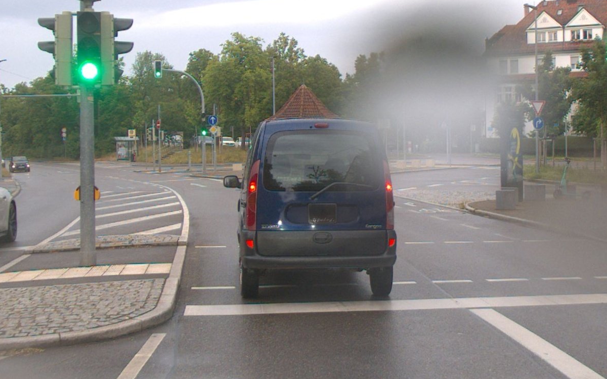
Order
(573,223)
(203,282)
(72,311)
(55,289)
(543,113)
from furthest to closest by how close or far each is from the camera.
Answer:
(543,113) → (573,223) → (203,282) → (55,289) → (72,311)

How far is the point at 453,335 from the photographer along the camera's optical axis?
685 centimetres

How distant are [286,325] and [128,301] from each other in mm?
1523

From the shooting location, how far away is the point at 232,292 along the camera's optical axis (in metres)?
9.12

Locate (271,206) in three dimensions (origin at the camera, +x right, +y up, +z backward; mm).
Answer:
(-311, -153, -7989)

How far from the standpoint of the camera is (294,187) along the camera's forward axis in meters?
8.09

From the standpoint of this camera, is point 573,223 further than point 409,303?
Yes

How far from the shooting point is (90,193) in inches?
1406

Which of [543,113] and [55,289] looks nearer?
[55,289]

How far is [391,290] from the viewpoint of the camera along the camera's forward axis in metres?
8.38

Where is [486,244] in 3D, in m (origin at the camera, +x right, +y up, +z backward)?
(2.94, -0.83, -13.14)

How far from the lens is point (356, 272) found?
833 cm

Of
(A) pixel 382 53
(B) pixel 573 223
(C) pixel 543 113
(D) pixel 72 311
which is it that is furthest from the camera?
(A) pixel 382 53

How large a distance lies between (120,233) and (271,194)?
902cm

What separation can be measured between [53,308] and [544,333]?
4.39 m

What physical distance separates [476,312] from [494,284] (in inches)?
58.9

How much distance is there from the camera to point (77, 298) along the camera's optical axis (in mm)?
8202

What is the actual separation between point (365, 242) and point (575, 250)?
5463 mm

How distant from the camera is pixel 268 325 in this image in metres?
7.84

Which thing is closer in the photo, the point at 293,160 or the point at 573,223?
the point at 293,160

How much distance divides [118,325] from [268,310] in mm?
1546

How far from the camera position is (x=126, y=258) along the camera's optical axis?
11.9m

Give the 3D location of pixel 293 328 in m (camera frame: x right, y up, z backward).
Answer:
(-0.09, -1.25, -7.91)
